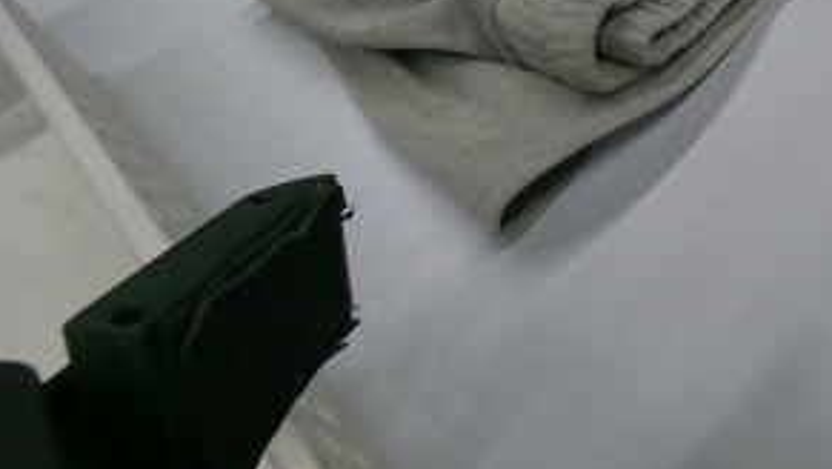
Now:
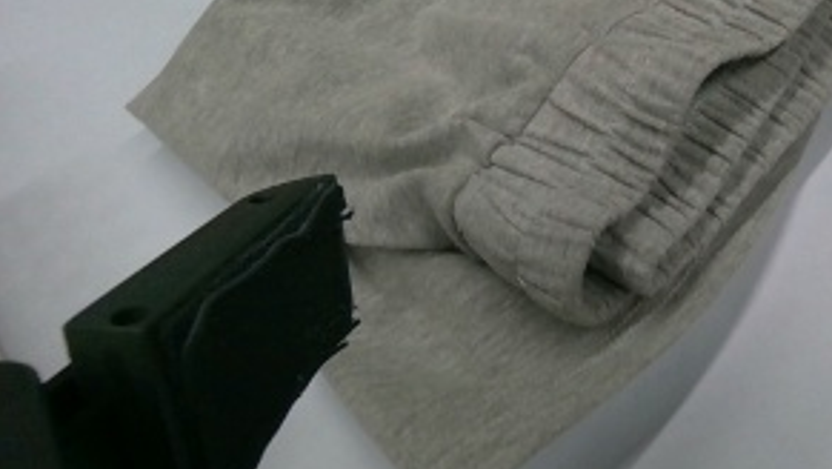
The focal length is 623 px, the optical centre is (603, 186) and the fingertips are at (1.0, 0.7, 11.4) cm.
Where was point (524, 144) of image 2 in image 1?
out of view
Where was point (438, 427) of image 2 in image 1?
[488, 153]
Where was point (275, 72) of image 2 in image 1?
out of view
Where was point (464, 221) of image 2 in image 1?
[504, 18]
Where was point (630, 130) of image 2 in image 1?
out of view
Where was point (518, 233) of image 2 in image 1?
[545, 16]
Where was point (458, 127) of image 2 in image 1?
out of view
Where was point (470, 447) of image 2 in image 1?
[512, 160]
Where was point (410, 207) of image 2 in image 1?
[462, 17]
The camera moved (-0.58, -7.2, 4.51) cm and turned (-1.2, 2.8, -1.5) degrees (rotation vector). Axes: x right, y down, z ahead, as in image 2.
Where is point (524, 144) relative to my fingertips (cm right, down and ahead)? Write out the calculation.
Same point in image 1: out of view, so can't triangulate
Depth by eye ≈ 17.7 cm
Right of the camera = (x − centre x) × depth / focal length = (524 − 603) × 17.7 / 623 = -2.2 cm
Down from the camera = (y − centre y) × depth / focal length = (144 − 186) × 17.7 / 623 = -1.2 cm
Offset = (right, down, depth) − fingertips = (-2.2, -1.2, 17.7) − (1.0, 0.7, 11.4) = (-3.2, -1.9, 6.3) cm
Is that point where the fingertips would close? no
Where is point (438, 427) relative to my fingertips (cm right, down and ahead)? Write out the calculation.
Same point in image 1: (488, 153)
Lens distortion: small
Without the rotation = (488, 153) rotated by (1.2, -2.8, 1.5) degrees = (457, 136)
Disparity in y = 136 − 427 = -291 px
Pixels from centre = 136 − 186 = -50 px
Depth = (focal length × move down − pixels from centre × move ahead) / disparity = (623 × (-7.2) − (-50) × 4.51) / (-291) = (-4485.6 − (-225.5)) / (-291) = -4260.1 / (-291) = 14.6 cm
Right of the camera = (x − centre x) × depth / focal length = (438 − 603) × 14.6 / 623 = -3.9 cm
Down from the camera = (y − centre y) × depth / focal length = (427 − 186) × 14.6 / 623 = 5.6 cm
Offset = (right, down, depth) − fingertips = (-3.9, 5.6, 14.6) − (1.0, 0.7, 11.4) = (-4.9, 4.9, 3.2) cm
Is that point where the fingertips would close? no
